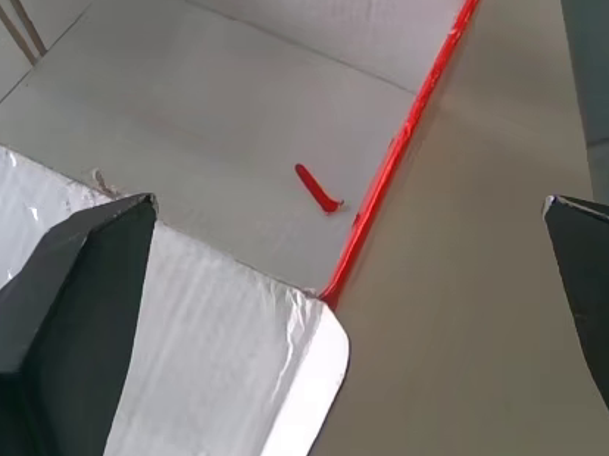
<question>Report the depth value at the small red scrap located at (318, 187). Roughly is fine. Spell it out.</question>
<answer>Ten inches</answer>
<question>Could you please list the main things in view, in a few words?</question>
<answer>Red chili-like piece, red strip, silvery-white covered object, dark gripper fingers</answer>
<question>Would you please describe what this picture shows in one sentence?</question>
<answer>A small, slender red piece lies on a pale surface beside a long red strip, with a shiny silvery-white covered object at the lower left and dark gripper fingers at both sides.</answer>
<question>Tell me the distance between the point at (317, 55) and the small red scrap located at (318, 187). Roughly is fine. Spell it out.</question>
<answer>Three inches</answer>
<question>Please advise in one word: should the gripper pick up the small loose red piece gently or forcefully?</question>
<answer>Gently</answer>
